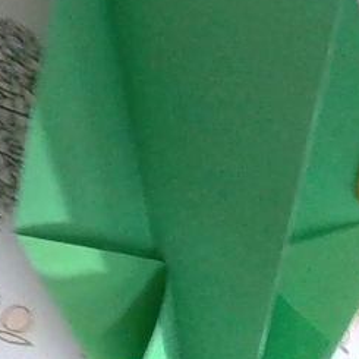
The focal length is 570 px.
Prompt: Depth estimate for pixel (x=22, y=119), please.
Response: 6.1 in

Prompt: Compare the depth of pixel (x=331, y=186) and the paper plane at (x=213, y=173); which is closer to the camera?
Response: the paper plane at (x=213, y=173)

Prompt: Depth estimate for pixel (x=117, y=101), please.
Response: 6.2 in

